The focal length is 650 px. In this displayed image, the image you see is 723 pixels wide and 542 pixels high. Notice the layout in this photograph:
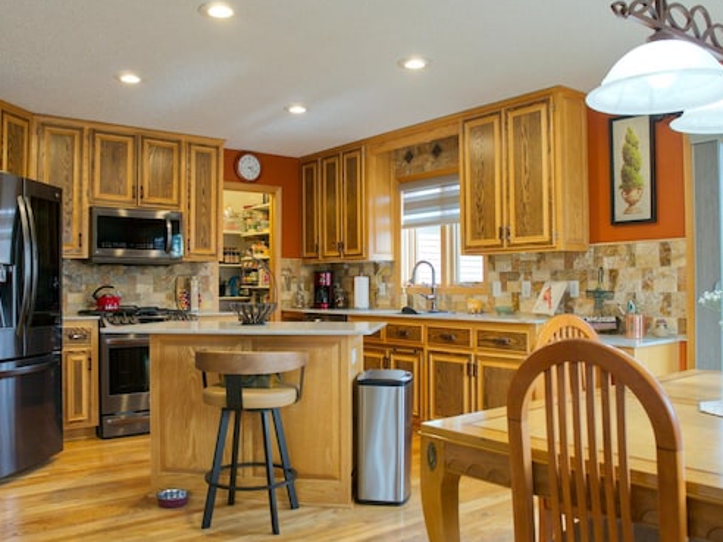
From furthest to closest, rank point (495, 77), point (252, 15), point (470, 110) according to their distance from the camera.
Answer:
1. point (470, 110)
2. point (495, 77)
3. point (252, 15)

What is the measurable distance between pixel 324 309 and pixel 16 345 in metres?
2.96

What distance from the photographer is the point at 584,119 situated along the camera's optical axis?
4430 millimetres

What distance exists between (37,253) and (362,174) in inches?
114

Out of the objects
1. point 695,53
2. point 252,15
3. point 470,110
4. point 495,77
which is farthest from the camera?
point 470,110

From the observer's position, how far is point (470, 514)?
3087 millimetres

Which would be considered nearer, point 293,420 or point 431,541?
point 431,541

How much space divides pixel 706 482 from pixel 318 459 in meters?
2.25

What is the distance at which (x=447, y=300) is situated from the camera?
218 inches

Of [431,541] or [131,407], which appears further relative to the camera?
[131,407]

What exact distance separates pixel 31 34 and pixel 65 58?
354 mm

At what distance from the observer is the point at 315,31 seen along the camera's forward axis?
11.0 ft

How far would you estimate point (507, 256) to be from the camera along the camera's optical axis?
4.98 m

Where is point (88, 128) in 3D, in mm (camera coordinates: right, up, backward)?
(-2136, 1116, -5047)

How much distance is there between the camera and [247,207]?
7.60m

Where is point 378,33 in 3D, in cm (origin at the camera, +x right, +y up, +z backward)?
(9, 123, -338)

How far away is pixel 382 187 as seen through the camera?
5.93 m

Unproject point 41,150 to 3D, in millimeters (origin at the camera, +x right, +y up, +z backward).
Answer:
(-2422, 912, -4867)

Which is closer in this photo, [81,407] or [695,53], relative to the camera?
[695,53]

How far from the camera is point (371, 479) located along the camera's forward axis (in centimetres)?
321

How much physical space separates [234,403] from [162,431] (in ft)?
2.42

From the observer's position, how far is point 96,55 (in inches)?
144

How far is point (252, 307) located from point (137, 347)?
5.57 ft
